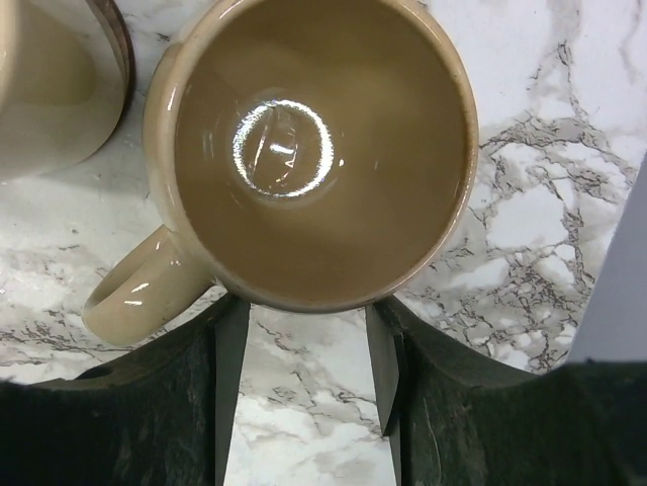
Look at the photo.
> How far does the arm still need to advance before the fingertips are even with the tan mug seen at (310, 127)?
about 46 mm
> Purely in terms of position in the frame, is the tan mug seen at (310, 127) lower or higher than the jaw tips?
higher
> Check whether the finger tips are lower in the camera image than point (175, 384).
no
